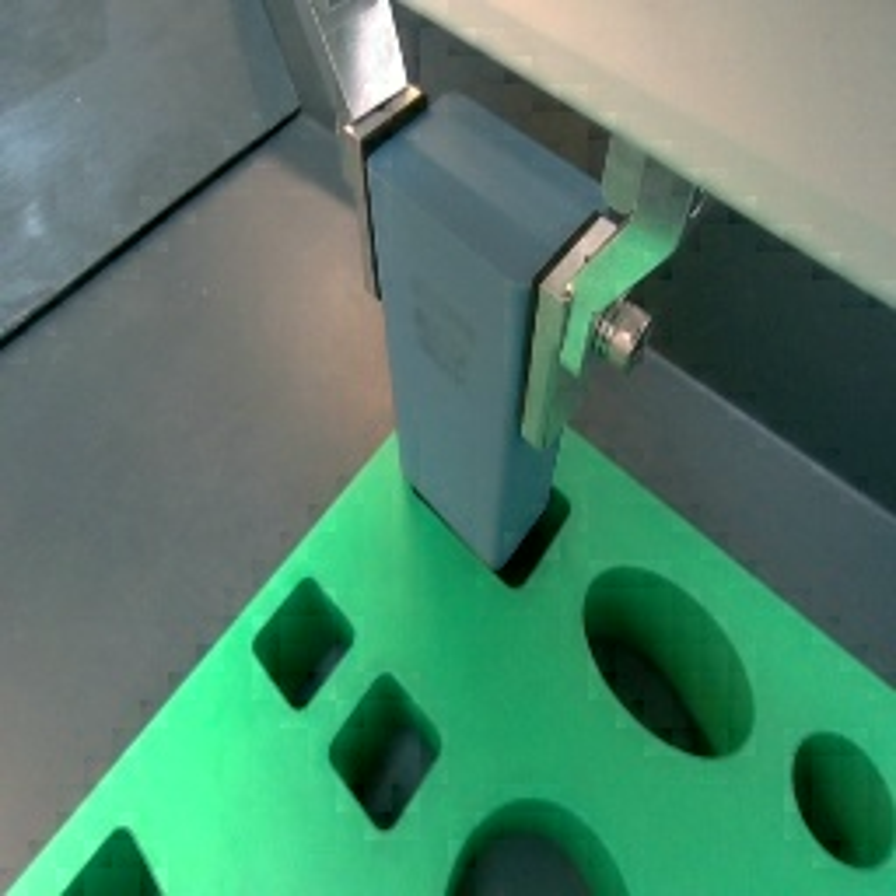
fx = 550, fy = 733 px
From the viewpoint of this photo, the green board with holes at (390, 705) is 19.1 cm away.
